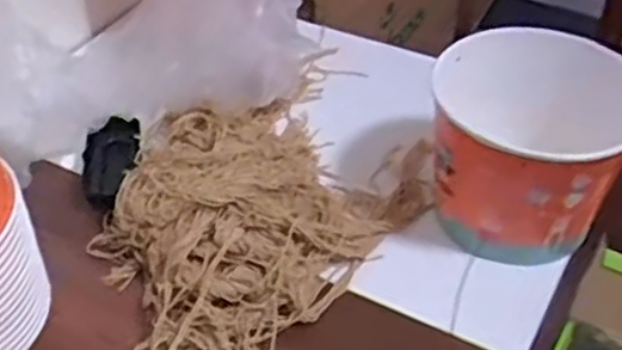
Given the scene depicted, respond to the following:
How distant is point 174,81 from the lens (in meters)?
0.767

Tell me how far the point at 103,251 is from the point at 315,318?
0.198 m

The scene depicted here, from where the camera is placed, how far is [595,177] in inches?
25.46

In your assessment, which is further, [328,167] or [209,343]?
[328,167]

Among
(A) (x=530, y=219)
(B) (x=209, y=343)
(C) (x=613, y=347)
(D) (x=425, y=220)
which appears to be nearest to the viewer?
(B) (x=209, y=343)

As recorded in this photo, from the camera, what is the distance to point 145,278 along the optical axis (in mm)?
678

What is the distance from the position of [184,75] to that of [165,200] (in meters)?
0.152

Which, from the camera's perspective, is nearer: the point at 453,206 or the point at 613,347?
the point at 453,206

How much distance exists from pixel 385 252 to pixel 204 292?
0.592ft

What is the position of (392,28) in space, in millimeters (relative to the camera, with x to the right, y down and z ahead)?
(197, -361, 2025)

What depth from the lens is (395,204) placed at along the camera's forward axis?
0.755 meters

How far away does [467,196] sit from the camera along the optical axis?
68.2 centimetres

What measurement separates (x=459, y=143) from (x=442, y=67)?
0.217ft

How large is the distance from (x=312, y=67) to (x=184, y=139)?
0.235 metres

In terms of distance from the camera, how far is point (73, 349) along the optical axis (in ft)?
2.077

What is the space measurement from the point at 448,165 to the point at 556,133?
3.51 inches

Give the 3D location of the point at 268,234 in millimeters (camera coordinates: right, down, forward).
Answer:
(-35, 49, 665)

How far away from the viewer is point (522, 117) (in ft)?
2.172

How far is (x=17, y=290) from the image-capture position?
608mm

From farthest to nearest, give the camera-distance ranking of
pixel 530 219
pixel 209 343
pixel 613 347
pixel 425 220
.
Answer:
pixel 613 347 > pixel 425 220 > pixel 530 219 > pixel 209 343

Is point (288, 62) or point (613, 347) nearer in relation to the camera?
point (288, 62)

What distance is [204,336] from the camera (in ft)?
2.010

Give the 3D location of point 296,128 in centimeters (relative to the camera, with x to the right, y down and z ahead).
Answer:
(-1.5, -4.8, 84.9)
